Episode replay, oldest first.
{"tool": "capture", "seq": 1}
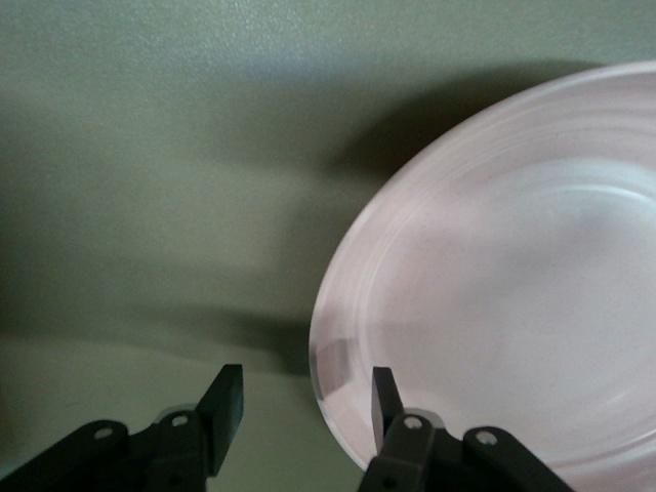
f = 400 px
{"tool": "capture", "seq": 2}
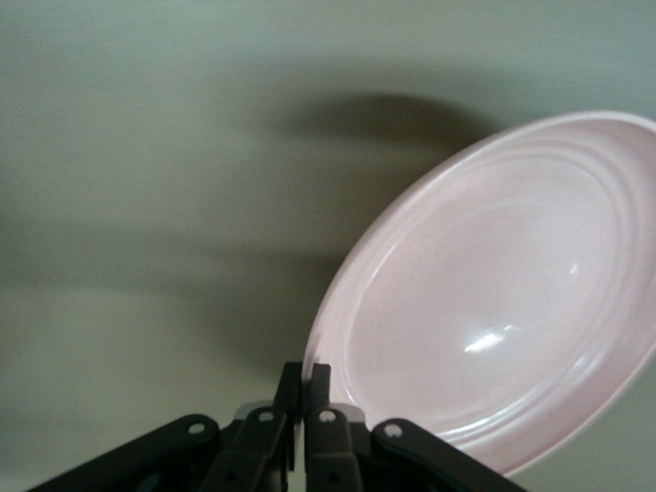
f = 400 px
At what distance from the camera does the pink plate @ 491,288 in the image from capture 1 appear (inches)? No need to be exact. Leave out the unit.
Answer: 6
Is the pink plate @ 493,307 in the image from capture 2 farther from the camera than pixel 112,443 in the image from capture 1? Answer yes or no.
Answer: Yes
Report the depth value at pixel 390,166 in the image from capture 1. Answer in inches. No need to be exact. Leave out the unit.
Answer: 6
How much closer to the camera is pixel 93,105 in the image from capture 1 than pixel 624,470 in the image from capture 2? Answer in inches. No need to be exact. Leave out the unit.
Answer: 8
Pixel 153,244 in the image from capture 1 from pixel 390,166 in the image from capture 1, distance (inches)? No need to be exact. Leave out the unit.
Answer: 4
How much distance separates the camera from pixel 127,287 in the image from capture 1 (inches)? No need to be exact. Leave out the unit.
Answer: 6
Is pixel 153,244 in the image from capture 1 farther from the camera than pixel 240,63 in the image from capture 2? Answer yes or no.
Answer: No
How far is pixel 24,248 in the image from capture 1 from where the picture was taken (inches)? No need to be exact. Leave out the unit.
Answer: 6
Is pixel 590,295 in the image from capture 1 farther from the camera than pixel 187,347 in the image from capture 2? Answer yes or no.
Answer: No
